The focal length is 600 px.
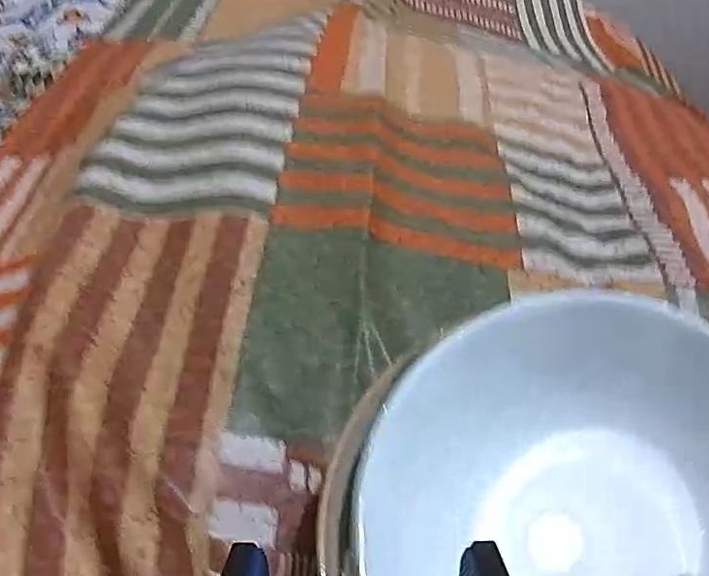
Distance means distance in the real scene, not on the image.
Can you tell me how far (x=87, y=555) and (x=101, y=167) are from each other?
18.6cm

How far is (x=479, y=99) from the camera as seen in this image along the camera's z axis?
37.1cm

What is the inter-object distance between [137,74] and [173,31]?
90 mm

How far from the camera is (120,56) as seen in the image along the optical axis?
1.468 ft

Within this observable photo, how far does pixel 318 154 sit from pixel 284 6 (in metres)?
0.341

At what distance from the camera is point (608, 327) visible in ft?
0.518

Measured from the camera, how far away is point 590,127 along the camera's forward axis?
38.7cm

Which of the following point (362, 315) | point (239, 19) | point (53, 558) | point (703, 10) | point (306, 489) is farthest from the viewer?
point (703, 10)

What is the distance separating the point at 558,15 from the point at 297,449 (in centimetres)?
69.9

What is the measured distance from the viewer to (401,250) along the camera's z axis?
25.8 cm

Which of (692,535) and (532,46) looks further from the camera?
(532,46)

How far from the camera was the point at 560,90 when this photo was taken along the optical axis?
40.8 centimetres

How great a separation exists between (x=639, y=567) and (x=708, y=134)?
1.319 ft

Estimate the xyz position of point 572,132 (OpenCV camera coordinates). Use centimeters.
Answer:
(14.4, -11.0, 37.6)

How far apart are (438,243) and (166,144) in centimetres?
14.4

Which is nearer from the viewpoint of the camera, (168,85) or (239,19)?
(168,85)

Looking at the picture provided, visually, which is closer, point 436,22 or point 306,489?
point 306,489

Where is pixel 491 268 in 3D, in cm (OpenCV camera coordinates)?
(6.1, -1.0, 26.4)

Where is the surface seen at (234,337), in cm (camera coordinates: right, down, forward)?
(-4.2, 1.7, 20.8)

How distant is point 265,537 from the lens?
0.165 meters

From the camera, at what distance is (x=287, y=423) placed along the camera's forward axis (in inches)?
7.51

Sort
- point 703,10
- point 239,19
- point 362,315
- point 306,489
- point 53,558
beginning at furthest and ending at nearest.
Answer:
point 703,10 → point 239,19 → point 362,315 → point 306,489 → point 53,558

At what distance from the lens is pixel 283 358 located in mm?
207
